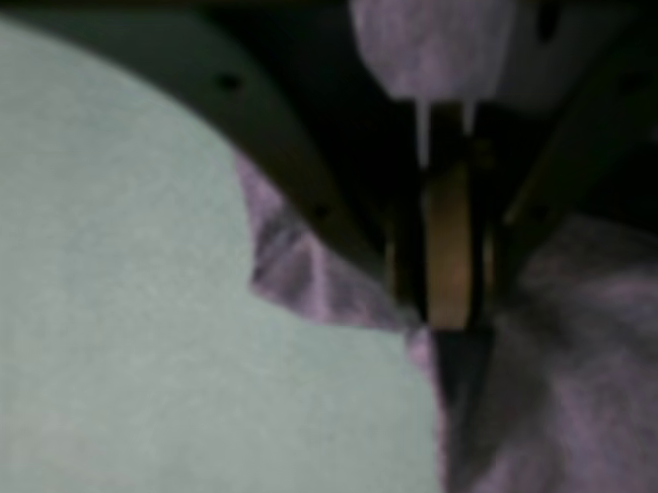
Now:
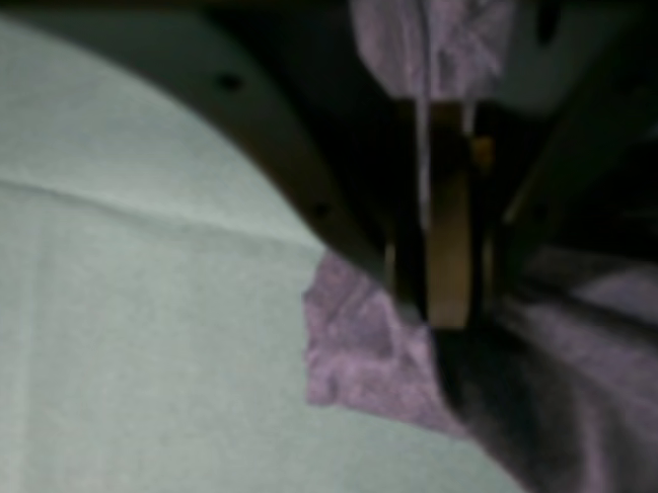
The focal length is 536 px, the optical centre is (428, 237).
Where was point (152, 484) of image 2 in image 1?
[57, 340]
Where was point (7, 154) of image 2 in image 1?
out of view
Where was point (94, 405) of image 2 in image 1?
out of view
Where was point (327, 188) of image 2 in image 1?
on the gripper
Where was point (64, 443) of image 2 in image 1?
out of view
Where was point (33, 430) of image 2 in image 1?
out of view
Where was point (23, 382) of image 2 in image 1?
out of view
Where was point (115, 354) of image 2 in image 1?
out of view
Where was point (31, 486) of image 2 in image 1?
out of view
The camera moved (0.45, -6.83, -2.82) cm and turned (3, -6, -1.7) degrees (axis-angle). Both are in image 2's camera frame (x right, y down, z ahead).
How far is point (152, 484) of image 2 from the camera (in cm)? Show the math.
Same point in image 1: (57, 340)
Lens distortion: too large to triangulate
Estimated depth: about 25.9 cm
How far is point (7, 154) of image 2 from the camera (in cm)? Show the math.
Same point in image 1: out of view, so can't triangulate
Estimated depth: about 27.0 cm
